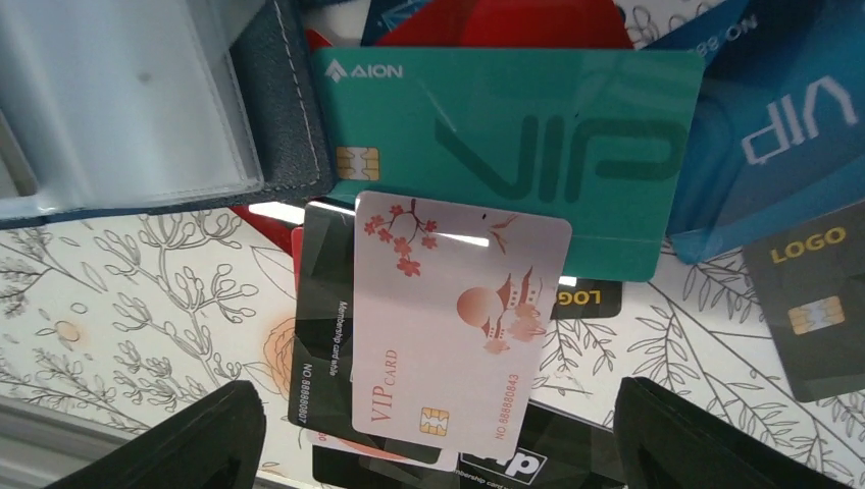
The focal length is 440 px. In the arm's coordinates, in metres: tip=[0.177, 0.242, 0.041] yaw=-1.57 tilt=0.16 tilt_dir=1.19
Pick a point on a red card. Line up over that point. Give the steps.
Red card: pixel (455, 22)
Going straight down, the gripper lands at: (460, 329)
Error right in the image ≈ -0.001 m
Error up in the image ≈ 0.077 m
Image right, in the arm's axes = (cos(yaw), sin(yaw)) = (cos(-1.57), sin(-1.57)) = (0.001, -1.000)
Image up, in the arm's axes = (-sin(yaw), cos(yaw)) = (1.000, 0.001)
Move = error right × image right + error up × image up = -0.001 × (0.001, -1.000) + 0.077 × (1.000, 0.001) = (0.077, 0.001) m
Target = tip + move = (0.177, 0.242) + (0.077, 0.001) = (0.254, 0.243) m
Distance to move = √(0.077² + 0.001²) = 0.077 m
Lined up before the move (within 0.02 m)? 0.077 ≥ 0.02, so no
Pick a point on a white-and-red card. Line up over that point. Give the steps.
White-and-red card: pixel (458, 264)
Going straight down, the gripper lands at: (460, 329)
Error right in the image ≈ 0.000 m
Error up in the image ≈ 0.021 m
Image right, in the arm's axes = (cos(yaw), sin(yaw)) = (cos(-1.57), sin(-1.57)) = (0.001, -1.000)
Image up, in the arm's axes = (-sin(yaw), cos(yaw)) = (1.000, 0.001)
Move = error right × image right + error up × image up = 0.000 × (0.001, -1.000) + 0.021 × (1.000, 0.001) = (0.021, 0.000) m
Target = tip + move = (0.177, 0.242) + (0.021, 0.000) = (0.198, 0.242) m
Distance to move = √(0.021² + 0.000²) = 0.021 m
Lined up before the move (within 0.02 m)? 0.021 ≥ 0.02, so no
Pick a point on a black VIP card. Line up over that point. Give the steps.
Black VIP card: pixel (806, 262)
Going straight down, the gripper lands at: (460, 329)
Error right in the image ≈ 0.084 m
Error up in the image ≈ 0.023 m
Image right, in the arm's axes = (cos(yaw), sin(yaw)) = (cos(-1.57), sin(-1.57)) = (0.001, -1.000)
Image up, in the arm's axes = (-sin(yaw), cos(yaw)) = (1.000, 0.001)
Move = error right × image right + error up × image up = 0.084 × (0.001, -1.000) + 0.023 × (1.000, 0.001) = (0.023, -0.084) m
Target = tip + move = (0.177, 0.242) + (0.023, -0.084) = (0.200, 0.158) m
Distance to move = √(0.023² + (-0.084)²) = 0.087 m
Lined up before the move (within 0.02 m)? 0.087 ≥ 0.02, so no
